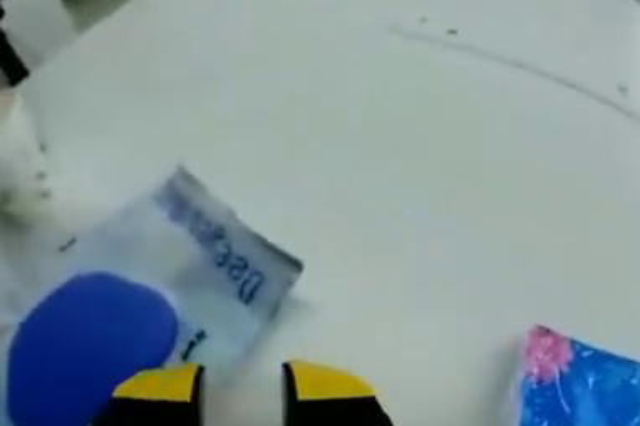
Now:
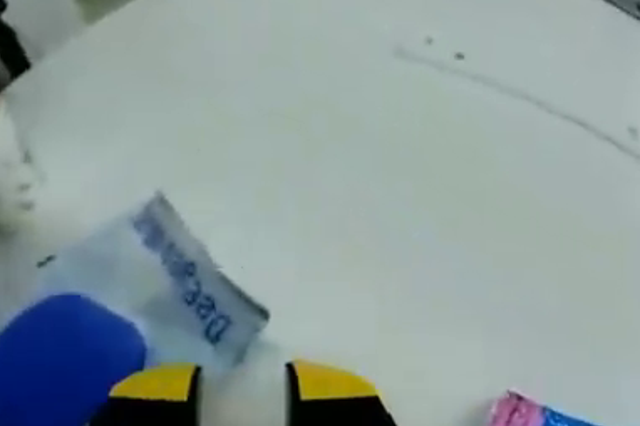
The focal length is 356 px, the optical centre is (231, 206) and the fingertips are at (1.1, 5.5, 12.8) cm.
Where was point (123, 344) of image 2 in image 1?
[153, 318]
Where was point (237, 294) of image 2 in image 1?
[269, 249]
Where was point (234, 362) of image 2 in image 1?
[268, 318]
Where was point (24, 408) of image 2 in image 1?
[52, 397]
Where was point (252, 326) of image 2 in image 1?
[285, 280]
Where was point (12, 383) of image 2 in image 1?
[38, 371]
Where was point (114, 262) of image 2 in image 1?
[138, 239]
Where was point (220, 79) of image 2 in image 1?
[226, 65]
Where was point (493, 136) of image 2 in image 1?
[491, 101]
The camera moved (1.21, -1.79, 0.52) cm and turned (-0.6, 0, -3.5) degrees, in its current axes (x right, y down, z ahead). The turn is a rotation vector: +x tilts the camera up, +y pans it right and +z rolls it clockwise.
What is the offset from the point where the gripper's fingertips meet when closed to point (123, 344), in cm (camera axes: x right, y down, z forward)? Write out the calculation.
In image 1: (153, 318)
Lens distortion: too large to triangulate
Depth ≈ 15.0 cm
Right of the camera ≈ -5.0 cm
Down from the camera ≈ 6.4 cm
From the fingertips = (right, down, depth) - fingertips = (-5.0, 6.4, 15.0) - (1.1, 5.5, 12.8) = (-6.1, 0.9, 2.2) cm
Would closing now pinch that exact spot? no
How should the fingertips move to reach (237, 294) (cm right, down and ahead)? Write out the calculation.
In image 1: (269, 249)
Lens distortion: small
Corrected for the turn = (269, 249) rotated by (0.6, 0, 3.5) degrees = (266, 247)
Parallax in y = 247 - 294 = -47 px
Pixels from centre = 247 - 206 = 41 px
Depth = (focal length * move down - pixels from centre * move ahead) / parallax = (356 * (-1.79) - 41 * 0.52) / (-47) = (-637.24 - 21.32) / (-47) = -658.56 / (-47) = 14.0 cm
Right of the camera = (x - centre x) * depth / focal length = (237 - 231) * 14.0 / 356 = 0.2 cm
Down from the camera = (y - centre y) * depth / focal length = (294 - 206) * 14.0 / 356 = 3.5 cm
From the fingertips = (right, down, depth) - fingertips = (0.2, 3.5, 14.0) - (1.1, 5.5, 12.8) = (-0.9, -2.0, 1.2) cm
Would closing now pinch that exact spot? no
